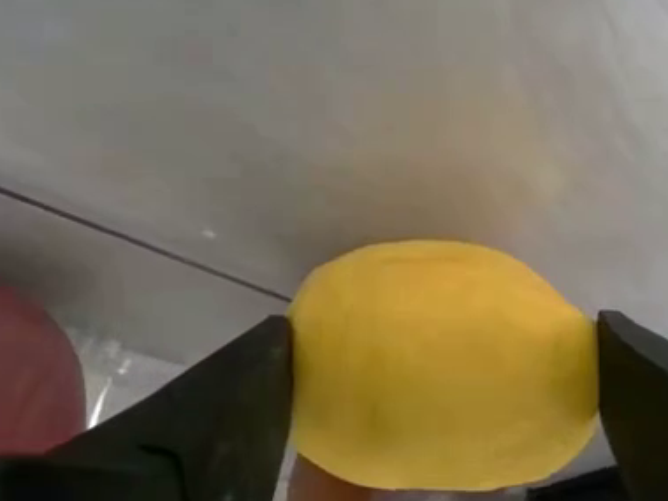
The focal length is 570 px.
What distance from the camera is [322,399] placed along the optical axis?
100 millimetres

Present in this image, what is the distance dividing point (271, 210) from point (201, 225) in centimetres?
1.9

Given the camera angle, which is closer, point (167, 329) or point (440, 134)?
point (440, 134)

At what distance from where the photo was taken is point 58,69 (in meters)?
0.113

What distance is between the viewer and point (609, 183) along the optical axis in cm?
12.4

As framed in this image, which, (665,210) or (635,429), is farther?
(665,210)

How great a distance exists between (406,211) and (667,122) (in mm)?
59

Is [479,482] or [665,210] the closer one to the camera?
[479,482]

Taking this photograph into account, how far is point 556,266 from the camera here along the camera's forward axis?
0.149 metres

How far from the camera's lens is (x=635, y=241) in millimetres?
139

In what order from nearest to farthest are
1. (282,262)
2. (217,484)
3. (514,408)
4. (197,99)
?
(217,484)
(514,408)
(197,99)
(282,262)

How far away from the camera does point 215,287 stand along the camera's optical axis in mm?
165

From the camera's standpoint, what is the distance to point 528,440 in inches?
3.72

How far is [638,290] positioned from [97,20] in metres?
0.147

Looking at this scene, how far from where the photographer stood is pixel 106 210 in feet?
0.472

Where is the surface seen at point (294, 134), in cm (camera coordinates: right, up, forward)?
(-0.8, 2.4, 12.0)

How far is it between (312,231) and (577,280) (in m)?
0.075

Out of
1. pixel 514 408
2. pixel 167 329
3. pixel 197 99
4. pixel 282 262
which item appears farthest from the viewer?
pixel 167 329

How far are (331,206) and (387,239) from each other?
18 mm

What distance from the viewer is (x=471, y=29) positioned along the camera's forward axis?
9.8 centimetres

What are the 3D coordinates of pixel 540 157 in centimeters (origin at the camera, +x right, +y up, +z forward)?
(4.5, 2.0, 12.0)

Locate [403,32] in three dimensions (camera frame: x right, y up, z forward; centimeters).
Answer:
(1.2, 3.8, 10.0)

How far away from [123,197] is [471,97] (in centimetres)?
8.4
